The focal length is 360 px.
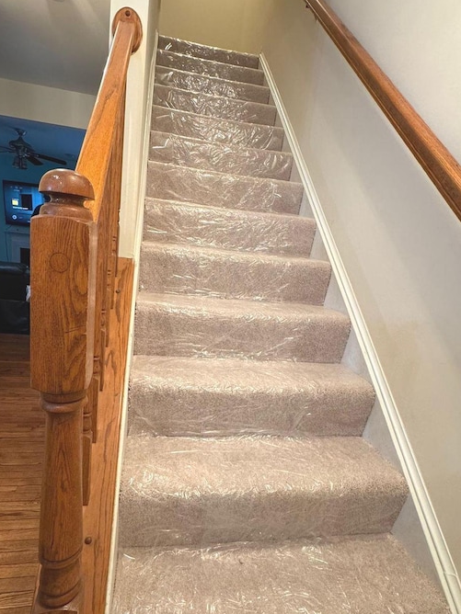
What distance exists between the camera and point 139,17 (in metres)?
1.28

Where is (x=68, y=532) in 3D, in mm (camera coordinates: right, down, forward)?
(-240, 335, 507)

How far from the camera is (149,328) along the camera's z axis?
1312 millimetres

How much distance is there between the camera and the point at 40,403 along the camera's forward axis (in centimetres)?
46

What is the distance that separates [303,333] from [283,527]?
0.70 metres

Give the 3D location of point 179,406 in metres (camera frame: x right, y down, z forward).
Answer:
(-0.16, 0.32, 1.13)

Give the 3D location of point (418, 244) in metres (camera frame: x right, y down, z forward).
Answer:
(0.60, -0.19, 1.21)

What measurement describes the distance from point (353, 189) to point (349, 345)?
653 millimetres

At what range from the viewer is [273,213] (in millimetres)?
1958

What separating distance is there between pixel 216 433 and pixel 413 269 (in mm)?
834

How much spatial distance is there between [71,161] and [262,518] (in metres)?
6.65

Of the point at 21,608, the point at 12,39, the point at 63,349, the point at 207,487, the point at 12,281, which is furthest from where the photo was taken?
the point at 12,281

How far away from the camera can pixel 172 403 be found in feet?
3.69

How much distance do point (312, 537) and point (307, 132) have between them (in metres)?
1.92

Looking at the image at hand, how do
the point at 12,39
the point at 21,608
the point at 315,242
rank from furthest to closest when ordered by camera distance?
the point at 12,39 > the point at 315,242 > the point at 21,608

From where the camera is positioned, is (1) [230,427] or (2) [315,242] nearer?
(1) [230,427]

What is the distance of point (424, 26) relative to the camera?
4.11ft

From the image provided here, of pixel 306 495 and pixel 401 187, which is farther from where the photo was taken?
pixel 401 187

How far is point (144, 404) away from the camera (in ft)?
3.64

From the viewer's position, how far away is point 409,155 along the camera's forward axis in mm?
1274

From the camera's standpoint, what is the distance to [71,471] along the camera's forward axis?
497mm

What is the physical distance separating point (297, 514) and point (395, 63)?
155 cm

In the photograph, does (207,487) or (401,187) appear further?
(401,187)
